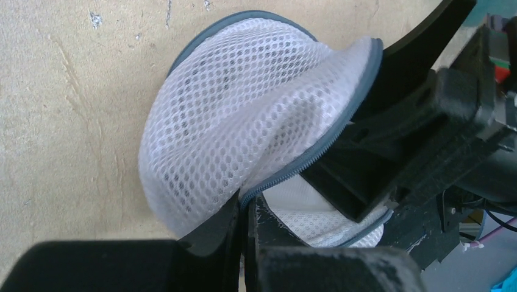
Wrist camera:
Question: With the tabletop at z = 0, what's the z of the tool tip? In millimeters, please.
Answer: The drop is 55 mm.

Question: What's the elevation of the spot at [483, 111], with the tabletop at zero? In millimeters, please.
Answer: Its height is 146 mm.

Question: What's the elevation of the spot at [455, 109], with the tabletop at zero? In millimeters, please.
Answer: Its height is 140 mm.

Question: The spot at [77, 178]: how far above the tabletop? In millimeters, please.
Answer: It's 0 mm up.

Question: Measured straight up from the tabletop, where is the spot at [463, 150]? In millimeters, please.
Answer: Its height is 138 mm.

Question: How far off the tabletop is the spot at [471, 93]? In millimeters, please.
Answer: It's 141 mm up.

